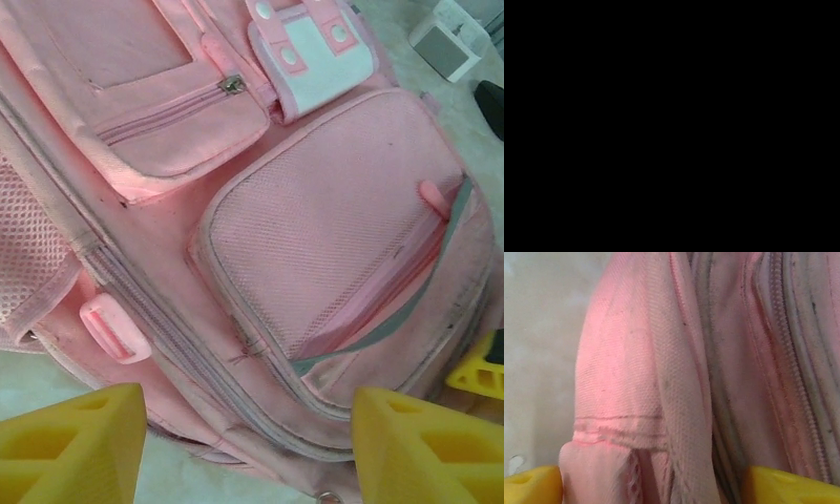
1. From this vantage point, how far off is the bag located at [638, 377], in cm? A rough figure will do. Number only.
8
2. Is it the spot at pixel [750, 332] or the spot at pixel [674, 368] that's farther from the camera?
spot at pixel [750, 332]
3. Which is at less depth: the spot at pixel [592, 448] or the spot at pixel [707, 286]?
spot at pixel [592, 448]
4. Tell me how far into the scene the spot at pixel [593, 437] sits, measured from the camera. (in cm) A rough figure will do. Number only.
9
